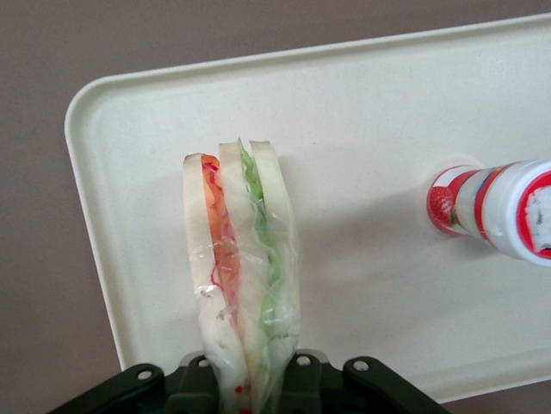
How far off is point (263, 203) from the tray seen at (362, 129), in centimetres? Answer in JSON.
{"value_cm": 12.9}

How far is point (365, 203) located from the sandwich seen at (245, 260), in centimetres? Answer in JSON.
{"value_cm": 14.1}

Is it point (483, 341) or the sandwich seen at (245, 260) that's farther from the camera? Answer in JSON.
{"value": "point (483, 341)"}

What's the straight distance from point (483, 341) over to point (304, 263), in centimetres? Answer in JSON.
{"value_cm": 15.6}

